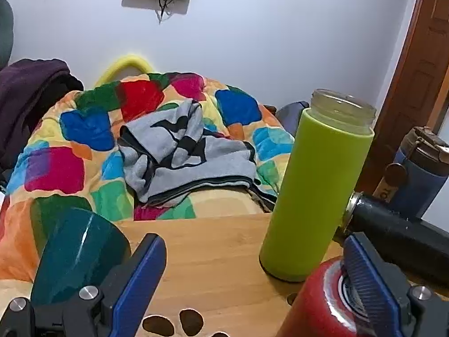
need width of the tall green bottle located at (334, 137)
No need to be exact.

around 0.06 meters

